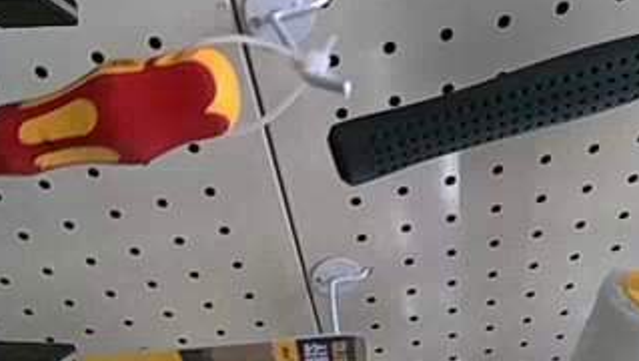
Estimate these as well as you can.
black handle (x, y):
(511, 97)
